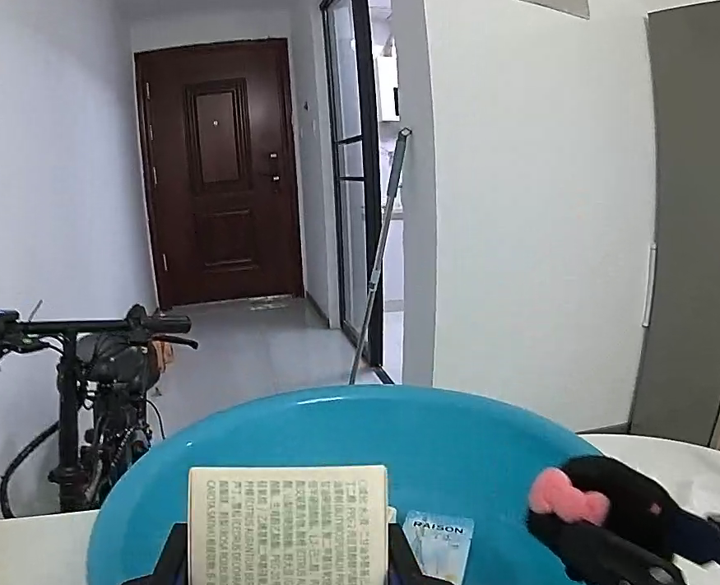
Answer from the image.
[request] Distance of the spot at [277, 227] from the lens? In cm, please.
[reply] 405.9 centimeters
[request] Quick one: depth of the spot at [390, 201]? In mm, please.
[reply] 1658 millimeters
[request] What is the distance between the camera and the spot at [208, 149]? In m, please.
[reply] 3.788 meters
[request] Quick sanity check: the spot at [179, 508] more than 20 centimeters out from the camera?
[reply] yes
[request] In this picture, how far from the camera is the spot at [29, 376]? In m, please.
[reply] 1.264 meters
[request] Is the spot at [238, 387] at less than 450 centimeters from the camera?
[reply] yes
